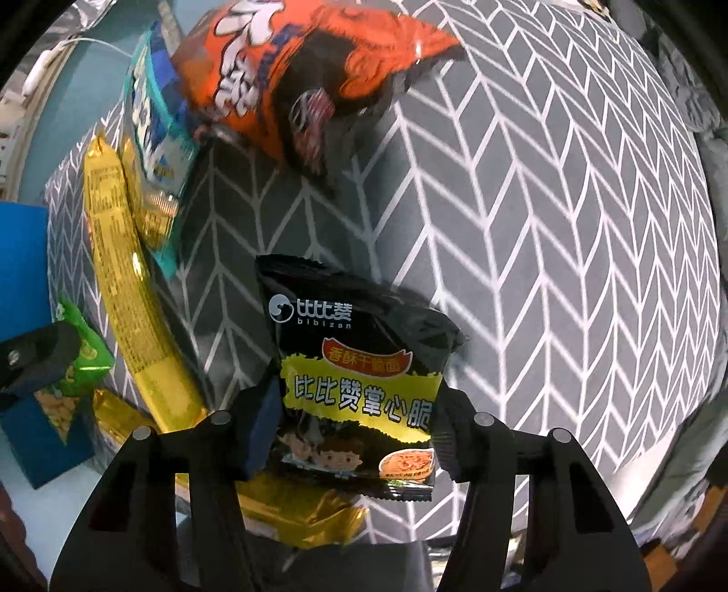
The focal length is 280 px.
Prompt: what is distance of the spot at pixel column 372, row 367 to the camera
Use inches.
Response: 3.7

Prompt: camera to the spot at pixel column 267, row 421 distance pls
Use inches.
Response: 3.3

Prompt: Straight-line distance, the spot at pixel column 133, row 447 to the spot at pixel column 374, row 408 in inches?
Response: 3.2

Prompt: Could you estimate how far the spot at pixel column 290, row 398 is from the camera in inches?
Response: 3.9

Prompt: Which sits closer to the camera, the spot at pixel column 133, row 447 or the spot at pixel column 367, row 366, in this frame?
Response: spot at pixel column 133, row 447

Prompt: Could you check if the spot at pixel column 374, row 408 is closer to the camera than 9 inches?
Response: Yes

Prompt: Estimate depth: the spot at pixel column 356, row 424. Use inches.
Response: 3.8

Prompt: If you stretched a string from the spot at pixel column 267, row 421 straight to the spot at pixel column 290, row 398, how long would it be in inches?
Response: 0.6

